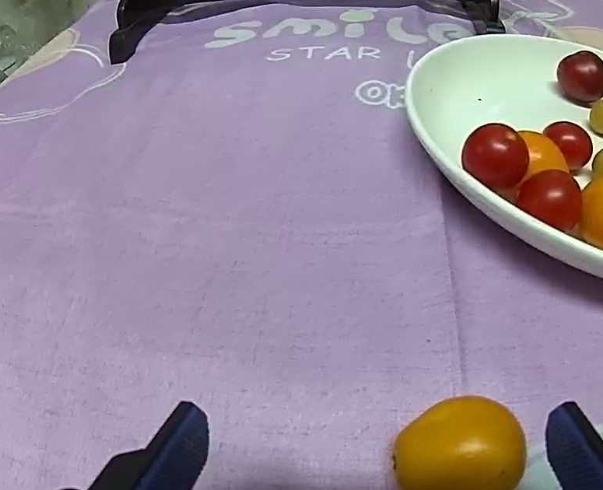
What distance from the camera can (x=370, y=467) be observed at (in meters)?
0.149

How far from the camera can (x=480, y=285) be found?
19.7cm

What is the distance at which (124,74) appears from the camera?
0.369 m

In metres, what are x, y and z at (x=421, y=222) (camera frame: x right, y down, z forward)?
(0.057, -0.011, 0.224)

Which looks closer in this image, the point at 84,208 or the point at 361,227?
the point at 361,227

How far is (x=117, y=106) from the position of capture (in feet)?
1.064

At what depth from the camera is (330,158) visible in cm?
26.3

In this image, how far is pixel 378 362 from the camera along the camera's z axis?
0.580 feet

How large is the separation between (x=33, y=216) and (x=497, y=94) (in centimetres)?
30.9

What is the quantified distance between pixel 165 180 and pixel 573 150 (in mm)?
226

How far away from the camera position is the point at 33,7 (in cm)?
104.0

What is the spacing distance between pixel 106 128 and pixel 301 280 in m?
0.192

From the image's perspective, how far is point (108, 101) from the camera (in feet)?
1.093

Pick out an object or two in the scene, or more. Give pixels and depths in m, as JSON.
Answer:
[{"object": "orange-yellow fruit", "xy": [459, 453], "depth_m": 0.122}, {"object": "white oval plate", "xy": [454, 94], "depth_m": 0.291}]

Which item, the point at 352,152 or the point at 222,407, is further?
the point at 352,152

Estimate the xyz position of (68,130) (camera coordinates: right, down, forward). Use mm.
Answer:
(-168, -82, 307)

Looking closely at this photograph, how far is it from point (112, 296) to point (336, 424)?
4.57 inches

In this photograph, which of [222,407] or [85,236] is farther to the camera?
[85,236]
